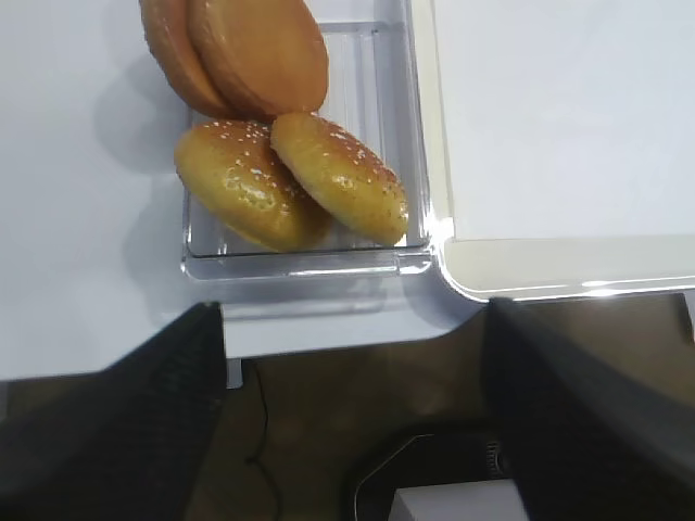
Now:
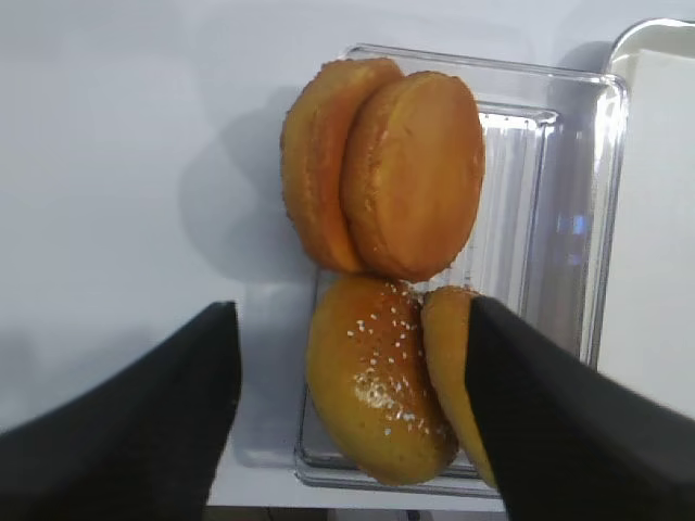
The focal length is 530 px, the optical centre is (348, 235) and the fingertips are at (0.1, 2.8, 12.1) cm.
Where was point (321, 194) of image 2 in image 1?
[169, 22]
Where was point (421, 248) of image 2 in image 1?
[269, 85]
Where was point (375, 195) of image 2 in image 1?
[209, 19]
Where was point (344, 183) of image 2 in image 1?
[189, 20]
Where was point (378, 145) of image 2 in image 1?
out of view
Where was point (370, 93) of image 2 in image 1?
out of view
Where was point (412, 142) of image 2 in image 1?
out of view
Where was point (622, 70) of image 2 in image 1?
out of view
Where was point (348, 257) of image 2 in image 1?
[206, 88]
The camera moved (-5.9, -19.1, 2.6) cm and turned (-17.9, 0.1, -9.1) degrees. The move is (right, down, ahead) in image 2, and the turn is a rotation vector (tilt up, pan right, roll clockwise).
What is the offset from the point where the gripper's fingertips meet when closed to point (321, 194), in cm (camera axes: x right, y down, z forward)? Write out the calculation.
Match in image 1: (169, 22)
Lens distortion: small
Without the rotation = (169, 22) rotated by (17.9, -0.1, 9.1) degrees = (188, -241)
Shift in y = -241 − 194 = -435 px
Pixels from centre = -241 − 235 = -476 px
Depth = (focal length × move down − pixels from centre × move ahead) ÷ shift = (530 × (-19.1) − (-476) × 2.6) ÷ (-435) = (-10123 − (-1237.6)) ÷ (-435) = -8885.4 ÷ (-435) = 20.4 cm
Right of the camera = (x − centre x) × depth ÷ focal length = (321 − 348) × 20.4 ÷ 530 = -1.0 cm
Down from the camera = (y − centre y) × depth ÷ focal length = (194 − 235) × 20.4 ÷ 530 = -1.6 cm
Offset = (right, down, depth) − fingertips = (-1.0, -1.6, 20.4) − (0.1, 2.8, 12.1) = (-1.1, -4.4, 8.3) cm
Between the fingers? no
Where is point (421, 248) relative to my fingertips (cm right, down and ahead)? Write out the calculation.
Match in image 1: (269, 85)
Lens distortion: small
Without the rotation = (269, 85) rotated by (17.9, -0.1, 9.1) degrees = (299, -131)
Shift in y = -131 − 248 = -379 px
Pixels from centre = -131 − 235 = -366 px
Depth = (focal length × move down − pixels from centre × move ahead) ÷ shift = (530 × (-19.1) − (-366) × 2.6) ÷ (-379) = (-10123 − (-951.6)) ÷ (-379) = -9171.4 ÷ (-379) = 24.2 cm
Right of the camera = (x − centre x) × depth ÷ focal length = (421 − 348) × 24.2 ÷ 530 = 3.3 cm
Down from the camera = (y − centre y) × depth ÷ focal length = (248 − 235) × 24.2 ÷ 530 = 0.6 cm
Offset = (right, down, depth) − fingertips = (3.3, 0.6, 24.2) − (0.1, 2.8, 12.1) = (3.2, -2.2, 12.1) cm
Between the fingers? no
